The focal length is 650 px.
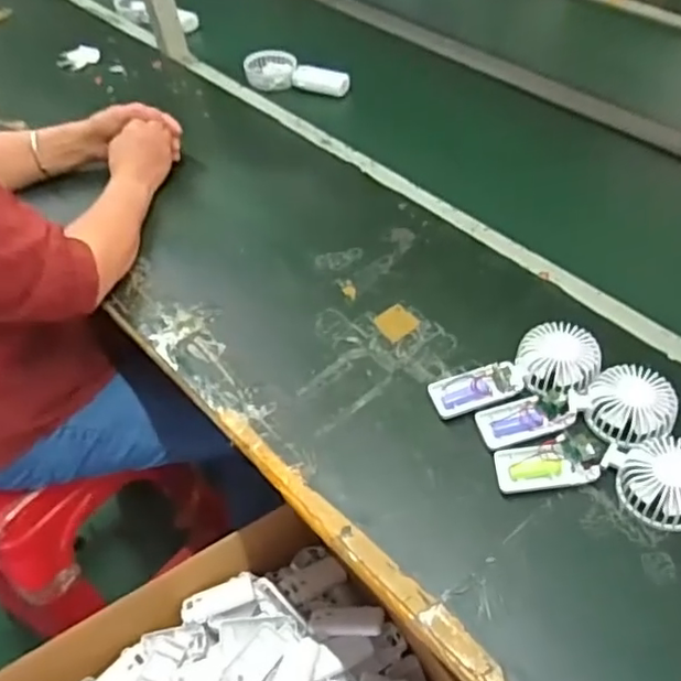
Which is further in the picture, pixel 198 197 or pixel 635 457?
pixel 198 197

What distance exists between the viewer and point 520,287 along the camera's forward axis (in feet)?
2.50

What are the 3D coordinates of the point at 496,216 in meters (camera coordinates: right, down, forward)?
(0.329, -0.250, 1.384)

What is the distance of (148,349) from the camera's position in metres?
0.79

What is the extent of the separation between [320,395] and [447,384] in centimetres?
13.7

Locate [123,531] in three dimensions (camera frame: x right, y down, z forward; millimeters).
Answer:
(-438, 398, 1355)

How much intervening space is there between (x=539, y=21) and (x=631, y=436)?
128.0cm

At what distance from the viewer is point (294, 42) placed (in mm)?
1431

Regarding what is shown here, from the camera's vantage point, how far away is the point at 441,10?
67.80 inches

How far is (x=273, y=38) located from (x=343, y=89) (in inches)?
13.97

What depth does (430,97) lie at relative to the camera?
140.7 centimetres

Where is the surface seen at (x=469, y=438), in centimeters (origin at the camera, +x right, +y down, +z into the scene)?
(12.8, 9.7, 62.4)

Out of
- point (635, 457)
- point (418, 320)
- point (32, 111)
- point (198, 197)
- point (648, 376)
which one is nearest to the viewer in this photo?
point (635, 457)

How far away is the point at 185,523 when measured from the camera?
1.16 m

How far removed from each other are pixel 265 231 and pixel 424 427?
0.39 metres

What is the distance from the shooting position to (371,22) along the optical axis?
141.4 centimetres

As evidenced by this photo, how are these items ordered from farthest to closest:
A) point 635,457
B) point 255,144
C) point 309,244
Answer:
1. point 255,144
2. point 309,244
3. point 635,457

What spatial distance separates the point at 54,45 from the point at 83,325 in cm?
71.1

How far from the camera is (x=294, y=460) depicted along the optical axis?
0.65 metres

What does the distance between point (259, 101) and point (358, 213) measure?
1.113ft

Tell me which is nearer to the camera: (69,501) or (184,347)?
(184,347)

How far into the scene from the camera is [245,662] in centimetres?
74.6

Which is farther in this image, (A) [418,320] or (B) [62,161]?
(B) [62,161]
